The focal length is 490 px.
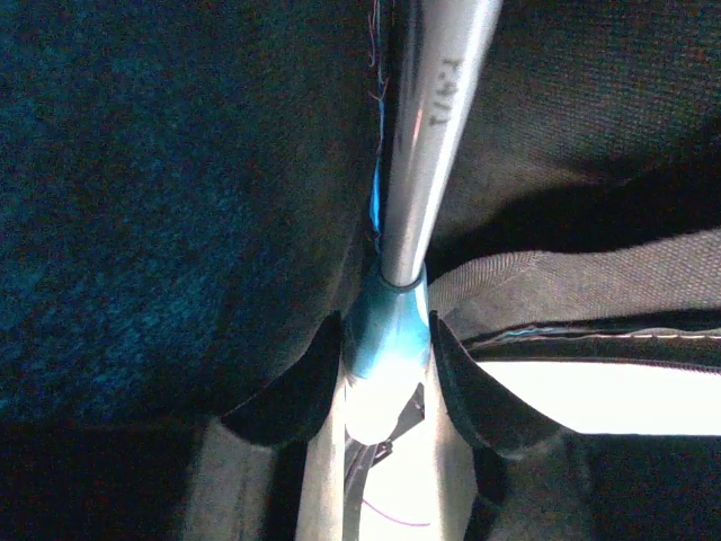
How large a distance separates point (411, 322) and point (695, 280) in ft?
0.212

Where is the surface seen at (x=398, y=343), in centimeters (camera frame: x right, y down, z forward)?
(0.9, 1.7, 11.2)

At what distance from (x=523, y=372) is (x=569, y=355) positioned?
0.036 meters

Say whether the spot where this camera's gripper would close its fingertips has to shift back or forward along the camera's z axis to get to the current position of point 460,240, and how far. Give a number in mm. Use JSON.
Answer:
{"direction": "forward", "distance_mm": 23}

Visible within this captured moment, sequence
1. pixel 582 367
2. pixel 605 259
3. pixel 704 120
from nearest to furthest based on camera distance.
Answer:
pixel 704 120, pixel 605 259, pixel 582 367

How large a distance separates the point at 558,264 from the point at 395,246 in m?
0.065

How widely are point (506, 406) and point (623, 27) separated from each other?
0.260ft

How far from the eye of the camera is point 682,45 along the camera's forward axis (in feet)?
0.276

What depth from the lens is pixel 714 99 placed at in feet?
0.274

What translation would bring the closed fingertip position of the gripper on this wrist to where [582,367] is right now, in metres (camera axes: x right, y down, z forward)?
(0.069, 0.017, 0.016)

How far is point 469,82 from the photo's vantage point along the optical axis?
2.45 inches

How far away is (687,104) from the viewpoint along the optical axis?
8.8cm

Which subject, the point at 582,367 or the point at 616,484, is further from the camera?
the point at 582,367

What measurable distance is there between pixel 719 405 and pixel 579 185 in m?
0.069

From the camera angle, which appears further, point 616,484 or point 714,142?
point 714,142

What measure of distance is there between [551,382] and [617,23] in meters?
0.129

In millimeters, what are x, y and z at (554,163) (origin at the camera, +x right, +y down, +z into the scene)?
(51, -28, 124)

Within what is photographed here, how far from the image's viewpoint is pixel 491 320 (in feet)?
0.584

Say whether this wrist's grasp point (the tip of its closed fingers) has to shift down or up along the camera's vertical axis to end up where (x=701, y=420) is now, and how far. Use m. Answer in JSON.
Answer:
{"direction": "down", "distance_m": 0.026}

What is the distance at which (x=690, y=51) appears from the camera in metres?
0.083

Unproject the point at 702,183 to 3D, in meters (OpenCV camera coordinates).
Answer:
(0.069, -0.018, 0.092)

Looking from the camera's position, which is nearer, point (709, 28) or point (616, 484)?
point (616, 484)

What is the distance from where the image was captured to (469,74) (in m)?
0.061

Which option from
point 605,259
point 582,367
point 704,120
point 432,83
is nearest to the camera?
point 432,83

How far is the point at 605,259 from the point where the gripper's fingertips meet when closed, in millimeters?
64

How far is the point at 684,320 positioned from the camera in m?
0.113

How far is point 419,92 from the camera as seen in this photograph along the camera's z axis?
0.063m
